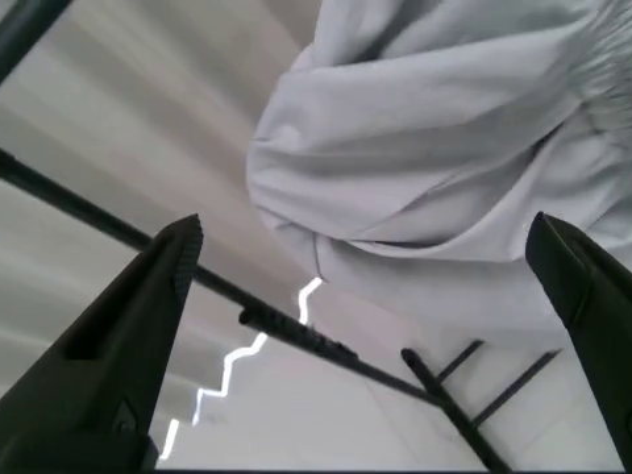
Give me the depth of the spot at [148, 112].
Depth: 102.8 centimetres.
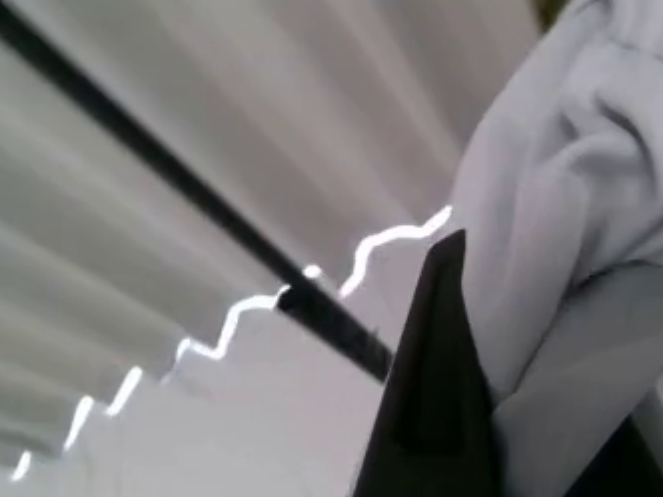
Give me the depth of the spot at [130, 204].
Depth: 136.8 centimetres.
